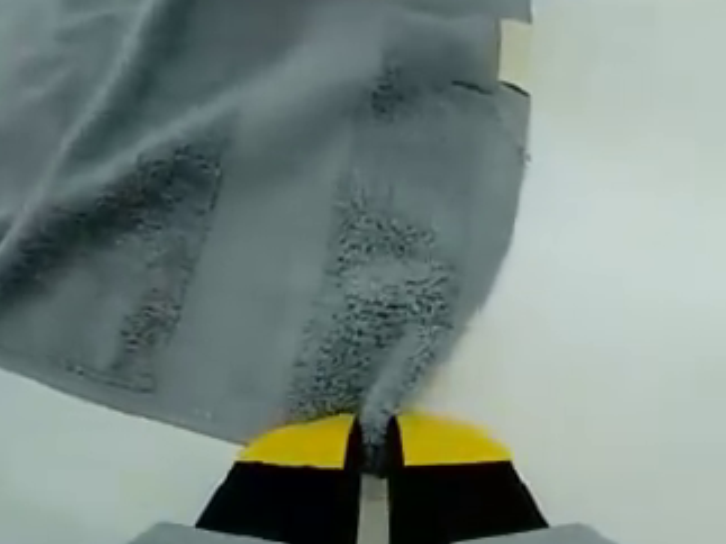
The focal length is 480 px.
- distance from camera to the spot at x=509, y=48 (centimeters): 17.2
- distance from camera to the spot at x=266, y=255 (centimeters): 14.5
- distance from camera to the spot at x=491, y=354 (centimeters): 13.7
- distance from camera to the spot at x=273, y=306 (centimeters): 13.9
